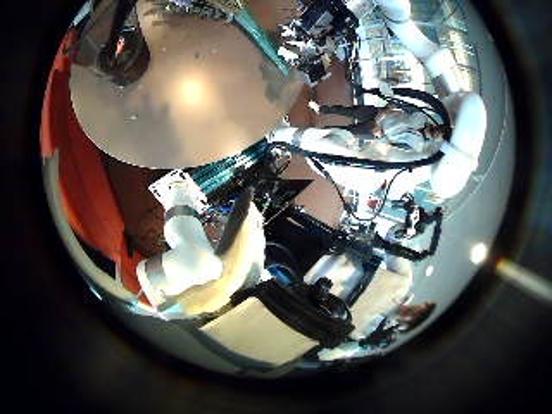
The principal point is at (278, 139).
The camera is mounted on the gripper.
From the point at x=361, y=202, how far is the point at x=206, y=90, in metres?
About 4.553 m apart.
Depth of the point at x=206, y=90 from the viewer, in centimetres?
Depth: 30.1 cm.
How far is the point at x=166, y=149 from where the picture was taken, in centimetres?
Roughly 25.7 cm from the viewpoint.
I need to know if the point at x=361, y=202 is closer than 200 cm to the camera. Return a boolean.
false
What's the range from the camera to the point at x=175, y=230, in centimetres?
About 17.1 cm from the camera.
